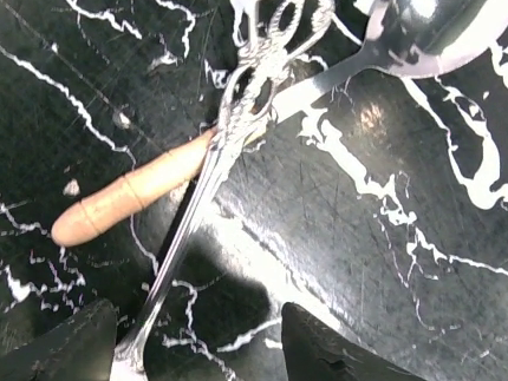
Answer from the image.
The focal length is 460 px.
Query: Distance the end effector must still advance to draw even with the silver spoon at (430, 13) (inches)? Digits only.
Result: 3.2
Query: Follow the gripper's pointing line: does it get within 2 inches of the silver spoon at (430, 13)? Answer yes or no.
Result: No
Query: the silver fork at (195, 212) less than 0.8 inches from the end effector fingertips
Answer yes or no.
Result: No
